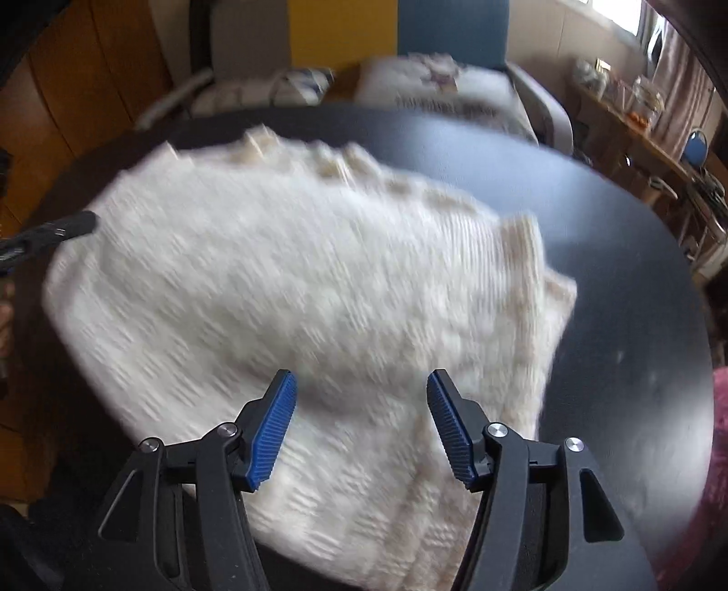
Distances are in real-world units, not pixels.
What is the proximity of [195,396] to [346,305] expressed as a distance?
3.84 inches

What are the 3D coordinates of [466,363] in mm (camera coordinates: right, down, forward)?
(54, 30, 132)

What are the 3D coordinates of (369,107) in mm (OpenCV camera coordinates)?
(15, -271, 317)

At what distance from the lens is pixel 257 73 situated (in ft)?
2.267

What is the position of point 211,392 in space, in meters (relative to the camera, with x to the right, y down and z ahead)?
(-0.080, 0.048, 0.131)

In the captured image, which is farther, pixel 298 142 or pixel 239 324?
pixel 298 142

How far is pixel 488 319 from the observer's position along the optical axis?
0.140 m

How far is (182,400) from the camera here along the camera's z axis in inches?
4.98

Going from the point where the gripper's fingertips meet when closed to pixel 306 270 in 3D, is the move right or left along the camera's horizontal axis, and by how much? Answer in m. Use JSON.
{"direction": "left", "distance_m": 0.029}

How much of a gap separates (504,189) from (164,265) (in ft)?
0.958

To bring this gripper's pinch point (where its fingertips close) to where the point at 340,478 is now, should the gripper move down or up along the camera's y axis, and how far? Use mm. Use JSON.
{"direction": "down", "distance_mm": 47}

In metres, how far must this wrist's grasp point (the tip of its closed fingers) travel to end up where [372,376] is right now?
0.006

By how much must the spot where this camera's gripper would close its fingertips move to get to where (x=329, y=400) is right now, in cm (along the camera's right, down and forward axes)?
(-1.5, 1.1, 0.2)

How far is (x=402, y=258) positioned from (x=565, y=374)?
13.2 cm

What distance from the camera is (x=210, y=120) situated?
352mm

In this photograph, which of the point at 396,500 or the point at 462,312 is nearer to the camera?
the point at 396,500

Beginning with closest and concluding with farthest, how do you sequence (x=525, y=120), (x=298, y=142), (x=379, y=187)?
(x=379, y=187) → (x=298, y=142) → (x=525, y=120)

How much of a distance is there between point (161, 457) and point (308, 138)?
32.0 cm

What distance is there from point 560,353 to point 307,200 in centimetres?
19.8

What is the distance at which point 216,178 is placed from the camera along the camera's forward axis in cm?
19.4

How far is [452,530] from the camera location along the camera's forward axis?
0.093 meters

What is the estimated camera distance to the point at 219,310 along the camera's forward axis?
141 mm

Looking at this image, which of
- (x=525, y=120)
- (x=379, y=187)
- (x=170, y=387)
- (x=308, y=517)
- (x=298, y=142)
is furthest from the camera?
(x=525, y=120)

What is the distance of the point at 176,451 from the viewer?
0.065 metres

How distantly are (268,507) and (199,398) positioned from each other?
69 mm

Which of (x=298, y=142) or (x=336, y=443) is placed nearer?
(x=336, y=443)

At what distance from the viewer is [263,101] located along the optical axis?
616mm
